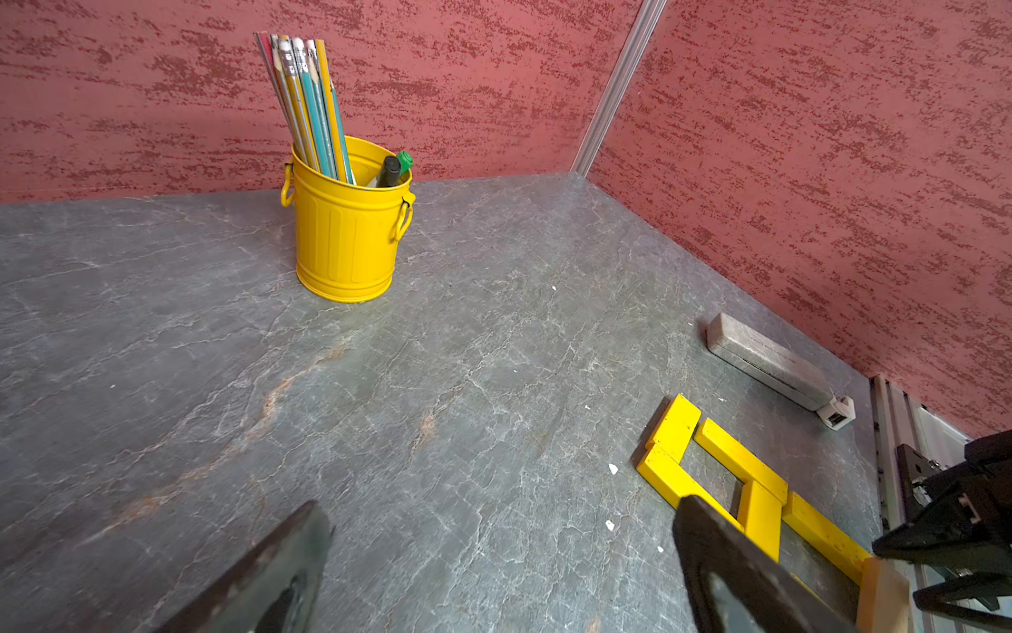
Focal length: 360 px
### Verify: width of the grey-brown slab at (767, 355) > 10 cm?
No

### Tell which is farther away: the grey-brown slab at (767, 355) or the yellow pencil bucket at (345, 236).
grey-brown slab

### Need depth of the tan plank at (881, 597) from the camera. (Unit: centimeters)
29.9

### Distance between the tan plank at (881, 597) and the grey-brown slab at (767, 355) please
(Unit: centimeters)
26.3

